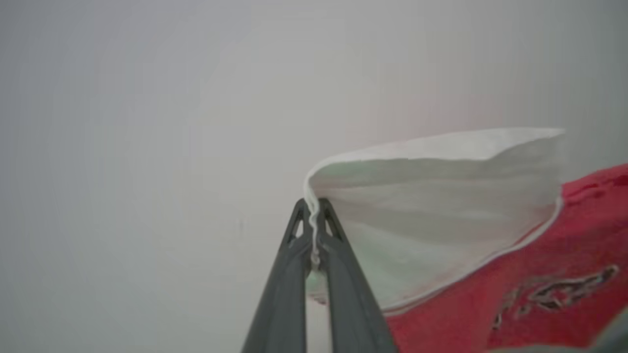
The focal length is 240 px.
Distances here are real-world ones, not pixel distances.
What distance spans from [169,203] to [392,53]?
388mm

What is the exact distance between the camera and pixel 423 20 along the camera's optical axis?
0.354 m

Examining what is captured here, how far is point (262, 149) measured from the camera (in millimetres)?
350

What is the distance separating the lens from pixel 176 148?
1.100 ft

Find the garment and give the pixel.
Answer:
(515, 274)

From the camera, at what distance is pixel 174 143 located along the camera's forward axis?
33.4cm

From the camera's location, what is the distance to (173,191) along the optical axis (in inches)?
13.29

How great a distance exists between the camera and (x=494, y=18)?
14.05 inches

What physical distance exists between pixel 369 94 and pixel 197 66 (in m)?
0.245

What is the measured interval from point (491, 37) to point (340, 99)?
248mm

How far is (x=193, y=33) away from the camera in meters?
0.329

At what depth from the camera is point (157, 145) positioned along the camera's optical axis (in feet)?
1.084

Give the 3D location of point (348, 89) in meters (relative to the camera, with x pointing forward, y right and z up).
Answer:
(0.357, 0.051, 0.115)

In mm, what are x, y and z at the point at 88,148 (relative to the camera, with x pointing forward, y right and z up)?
(317, -303, 26)

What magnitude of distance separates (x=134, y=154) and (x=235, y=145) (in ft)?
0.447
